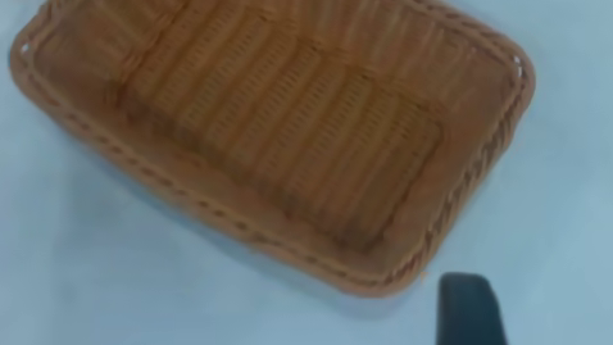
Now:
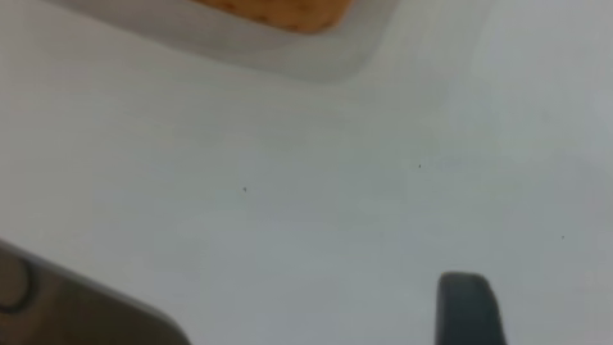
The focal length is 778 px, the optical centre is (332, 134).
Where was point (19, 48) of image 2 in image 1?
[82, 231]
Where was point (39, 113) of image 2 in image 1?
[89, 310]
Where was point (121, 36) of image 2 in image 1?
[176, 233]
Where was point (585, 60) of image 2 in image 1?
out of view
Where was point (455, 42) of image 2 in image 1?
[499, 294]
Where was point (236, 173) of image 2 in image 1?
out of view
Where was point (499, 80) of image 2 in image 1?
out of view
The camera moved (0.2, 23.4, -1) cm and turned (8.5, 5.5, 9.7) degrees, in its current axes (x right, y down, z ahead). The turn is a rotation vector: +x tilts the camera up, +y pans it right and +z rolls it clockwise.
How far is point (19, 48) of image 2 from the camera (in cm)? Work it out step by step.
In image 1: (82, 231)
Lens distortion: small
With the camera's turn undone = (82, 231) rotated by (-8.5, -5.5, -9.7) degrees = (18, 408)
Shift in y = 408 - 48 = 360 px
Pixels from centre = 408 - 134 = 274 px
Depth = (focal length * move down - pixels from centre * move ahead) / shift = (778 * 23.4 - 274 * (-1)) / 360 = (18205.2 - (-274)) / 360 = 18479.2 / 360 = 51.3 cm
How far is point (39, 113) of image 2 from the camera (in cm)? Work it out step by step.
In image 1: (89, 310)
Lens distortion: small
With the camera's turn undone = (89, 310) rotated by (-8.5, -5.5, -9.7) degrees = (36, 494)
Shift in y = 494 - 113 = 381 px
Pixels from centre = 494 - 134 = 360 px
Depth = (focal length * move down - pixels from centre * move ahead) / shift = (778 * 23.4 - 360 * (-1)) / 381 = (18205.2 - (-360)) / 381 = 18565.2 / 381 = 48.7 cm
